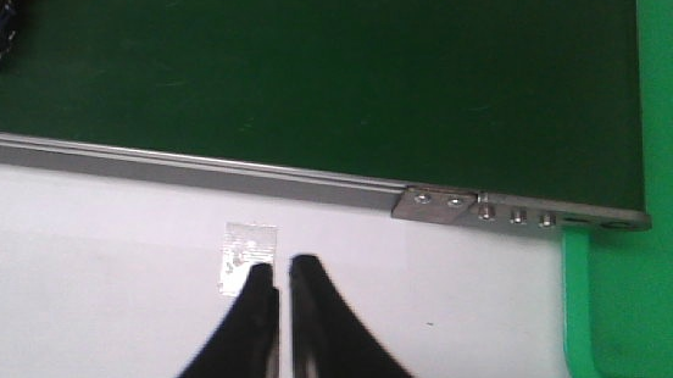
The lateral move that lines the hand up with the bright green tray seen at <617, 272> is 0.183 m to the right.
In this image, the depth of the bright green tray seen at <617, 272> is roughly 0.336 m.
